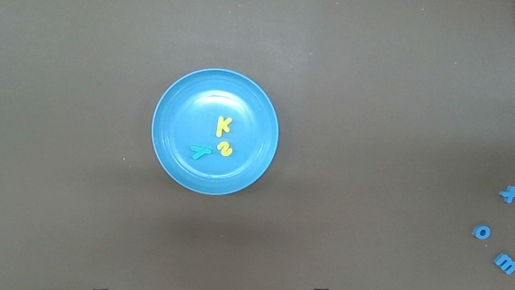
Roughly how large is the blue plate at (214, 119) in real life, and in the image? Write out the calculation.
Real size ≈ 19.8 cm
Opposite edges: (214, 68), (214, 194)
Size in the image = 194 - 68 = 126 px
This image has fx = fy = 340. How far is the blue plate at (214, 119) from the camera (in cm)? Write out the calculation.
Depth = focal length × real size / size in the image = 340 × 19.8 / 126 = 53.4 cm
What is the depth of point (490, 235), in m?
0.600
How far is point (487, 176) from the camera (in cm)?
58.0
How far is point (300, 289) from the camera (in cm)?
61.3
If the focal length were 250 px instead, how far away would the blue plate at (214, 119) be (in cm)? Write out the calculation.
Depth = focal length × real size / size in the image = 250 × 19.8 / 126 = 39.3 cm
